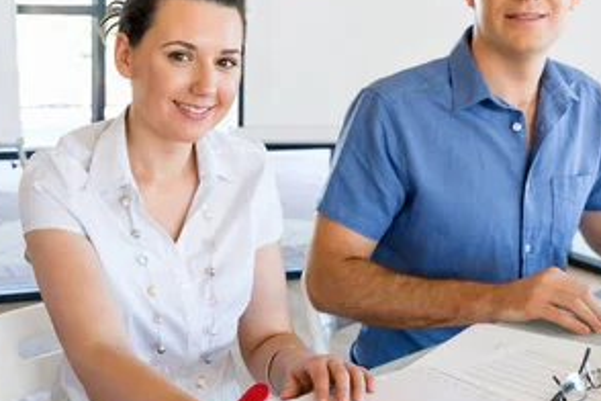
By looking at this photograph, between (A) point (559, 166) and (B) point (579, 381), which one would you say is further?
(A) point (559, 166)

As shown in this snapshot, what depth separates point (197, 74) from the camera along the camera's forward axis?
1.47 m

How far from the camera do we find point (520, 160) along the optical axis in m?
1.90

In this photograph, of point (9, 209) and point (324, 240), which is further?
point (9, 209)

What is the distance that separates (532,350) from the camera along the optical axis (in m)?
1.44

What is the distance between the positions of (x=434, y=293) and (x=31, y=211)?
703mm

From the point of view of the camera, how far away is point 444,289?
165 cm

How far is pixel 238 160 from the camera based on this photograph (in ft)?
5.36

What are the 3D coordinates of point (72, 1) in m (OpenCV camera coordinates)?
(-1.04, -0.91, 4.15)

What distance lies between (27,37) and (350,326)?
249 cm

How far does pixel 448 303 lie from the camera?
64.2 inches

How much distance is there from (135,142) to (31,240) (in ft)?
0.82

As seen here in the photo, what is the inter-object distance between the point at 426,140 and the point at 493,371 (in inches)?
24.5

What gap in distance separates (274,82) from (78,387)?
2.61 m

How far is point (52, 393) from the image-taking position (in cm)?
154

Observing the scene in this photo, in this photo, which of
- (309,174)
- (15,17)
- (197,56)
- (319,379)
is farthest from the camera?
(309,174)

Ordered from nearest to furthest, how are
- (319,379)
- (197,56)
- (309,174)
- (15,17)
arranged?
(319,379) < (197,56) < (15,17) < (309,174)

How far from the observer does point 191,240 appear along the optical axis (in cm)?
151

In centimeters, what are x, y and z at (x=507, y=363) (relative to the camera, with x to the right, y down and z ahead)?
(29, 23, 138)

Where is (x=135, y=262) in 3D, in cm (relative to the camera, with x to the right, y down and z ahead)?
(-26, 10, 146)

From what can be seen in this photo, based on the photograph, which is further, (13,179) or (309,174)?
(309,174)

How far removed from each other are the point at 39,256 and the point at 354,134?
74 cm

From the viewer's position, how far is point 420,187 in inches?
72.6
